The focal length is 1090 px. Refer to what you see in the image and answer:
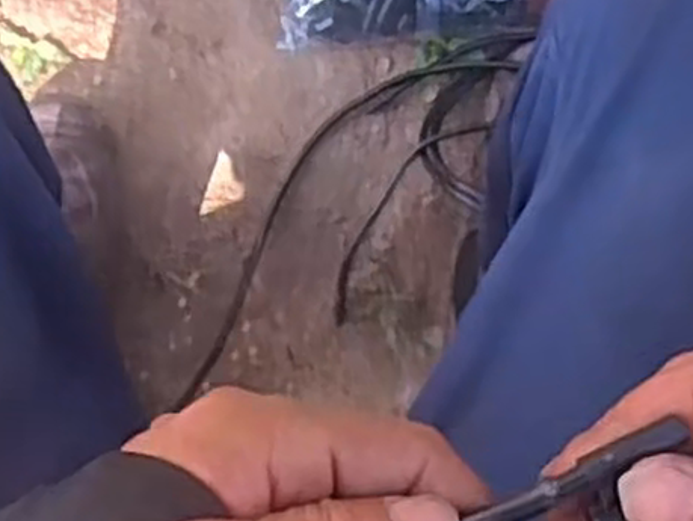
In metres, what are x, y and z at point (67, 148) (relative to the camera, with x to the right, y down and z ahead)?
(-0.186, -0.074, 0.728)

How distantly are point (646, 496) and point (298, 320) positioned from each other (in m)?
0.568

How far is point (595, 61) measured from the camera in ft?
1.098

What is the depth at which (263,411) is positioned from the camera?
234 millimetres

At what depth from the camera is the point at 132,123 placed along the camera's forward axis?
794mm

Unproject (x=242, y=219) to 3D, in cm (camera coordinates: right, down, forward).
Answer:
(-7.6, -3.0, 80.3)

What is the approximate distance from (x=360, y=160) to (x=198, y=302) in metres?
0.156

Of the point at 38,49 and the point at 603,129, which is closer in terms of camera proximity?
the point at 603,129

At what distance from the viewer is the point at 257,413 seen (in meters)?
0.233

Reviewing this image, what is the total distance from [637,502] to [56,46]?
64.6 centimetres

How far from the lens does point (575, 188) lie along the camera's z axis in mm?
340

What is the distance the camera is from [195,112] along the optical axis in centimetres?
80.1

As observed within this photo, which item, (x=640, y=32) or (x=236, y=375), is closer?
(x=640, y=32)

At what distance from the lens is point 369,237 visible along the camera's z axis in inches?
31.52

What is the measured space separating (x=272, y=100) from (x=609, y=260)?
0.490 m

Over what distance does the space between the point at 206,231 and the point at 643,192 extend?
0.509 m

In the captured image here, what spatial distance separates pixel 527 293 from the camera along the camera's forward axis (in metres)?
0.358

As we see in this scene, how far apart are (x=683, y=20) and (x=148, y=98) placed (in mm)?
543

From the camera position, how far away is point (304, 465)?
0.759ft

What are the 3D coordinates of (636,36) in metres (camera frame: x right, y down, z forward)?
(0.086, -0.066, 0.319)

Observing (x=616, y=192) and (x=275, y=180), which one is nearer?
(x=616, y=192)
